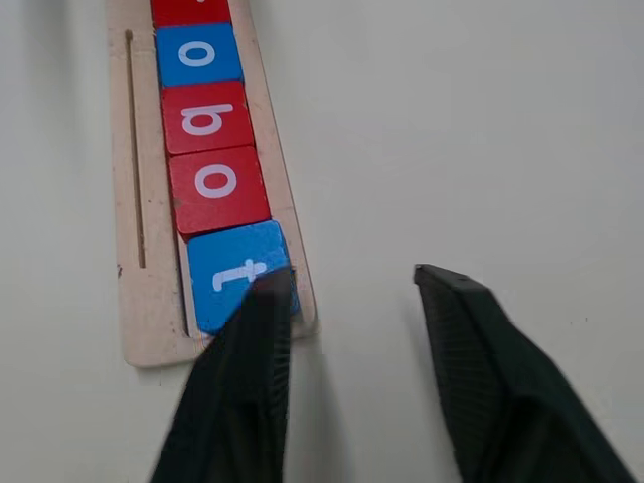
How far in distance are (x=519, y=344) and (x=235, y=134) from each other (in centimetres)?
10.8

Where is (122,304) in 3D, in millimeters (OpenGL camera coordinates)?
(-56, -18, -114)

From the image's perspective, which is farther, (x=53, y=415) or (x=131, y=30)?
(x=131, y=30)

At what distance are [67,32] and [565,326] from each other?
220 mm

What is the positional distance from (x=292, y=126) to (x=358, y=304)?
75 mm

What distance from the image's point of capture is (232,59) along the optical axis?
5.86 inches

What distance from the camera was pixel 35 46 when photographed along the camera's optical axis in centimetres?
16.0

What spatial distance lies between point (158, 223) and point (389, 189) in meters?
0.08

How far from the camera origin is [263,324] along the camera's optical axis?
0.07m

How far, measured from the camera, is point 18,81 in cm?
15.5

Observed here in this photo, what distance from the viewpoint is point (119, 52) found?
15.1 cm

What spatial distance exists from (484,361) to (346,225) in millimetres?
82

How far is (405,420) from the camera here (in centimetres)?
11.1

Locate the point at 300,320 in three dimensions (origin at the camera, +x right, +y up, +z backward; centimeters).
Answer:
(-0.5, -2.4, -12.0)

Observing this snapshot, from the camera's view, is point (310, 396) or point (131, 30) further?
point (131, 30)

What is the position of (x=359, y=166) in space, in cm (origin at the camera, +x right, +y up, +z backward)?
(1.7, 2.9, -15.2)

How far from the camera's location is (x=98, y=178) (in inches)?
5.65

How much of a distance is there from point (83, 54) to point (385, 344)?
16.5 cm

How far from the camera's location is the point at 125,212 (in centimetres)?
12.5

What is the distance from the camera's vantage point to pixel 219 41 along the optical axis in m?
0.15
